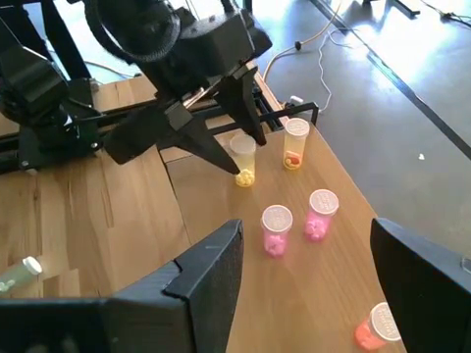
If you faced the camera, which of your ears, right or left, would be farther from the pink medicine bottle at column 322, row 200?
right
To move the pink medicine bottle at column 322, row 200 toward the frame edge it is already nearest, should the wrist yaw right or left?
left
